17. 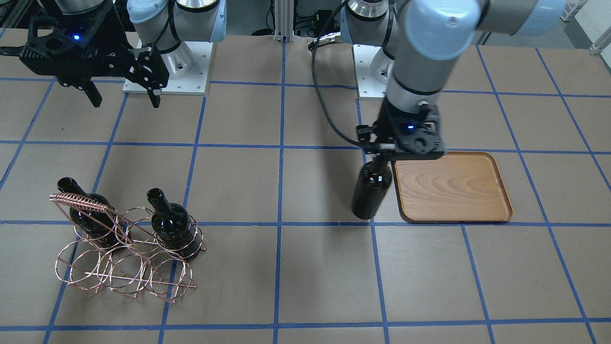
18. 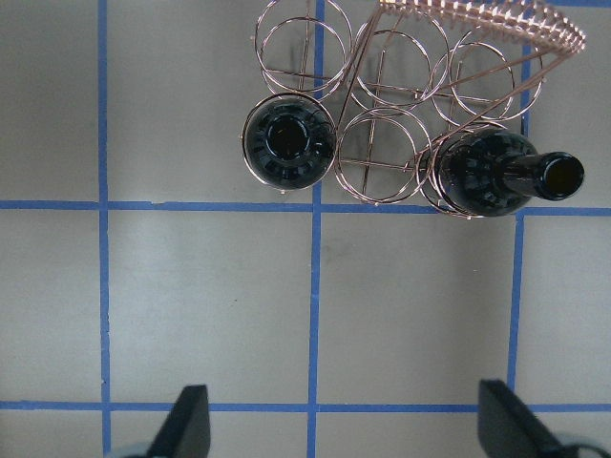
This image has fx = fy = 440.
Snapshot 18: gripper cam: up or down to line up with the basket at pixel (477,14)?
Up.
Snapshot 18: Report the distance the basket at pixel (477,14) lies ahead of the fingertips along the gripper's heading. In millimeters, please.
37 mm.
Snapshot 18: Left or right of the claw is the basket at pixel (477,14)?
Right.
